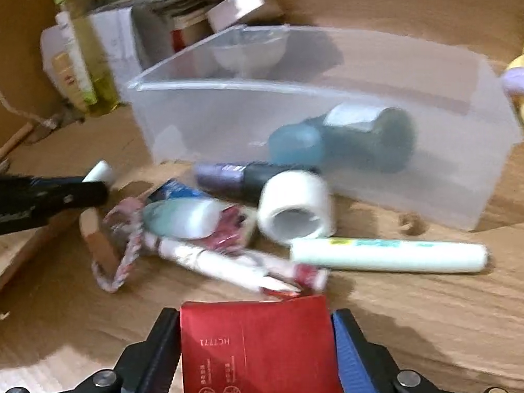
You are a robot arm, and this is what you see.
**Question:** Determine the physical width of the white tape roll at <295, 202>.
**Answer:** Approximately 3.9 centimetres.

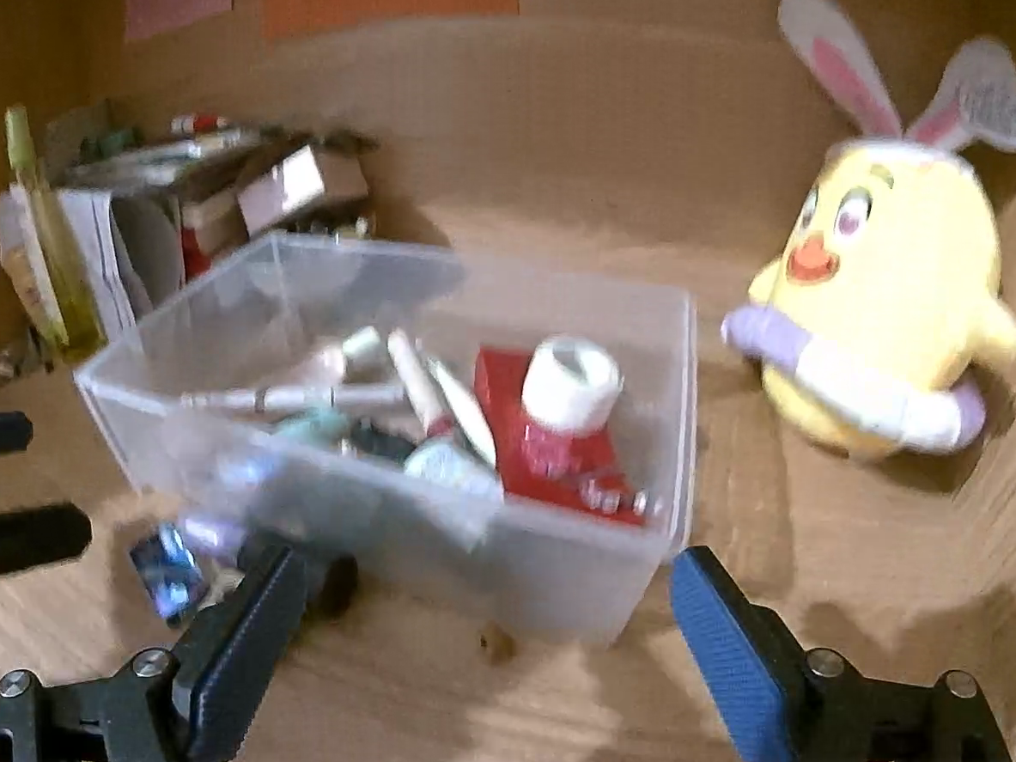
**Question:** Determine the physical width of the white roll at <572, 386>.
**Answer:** Approximately 3.8 centimetres.

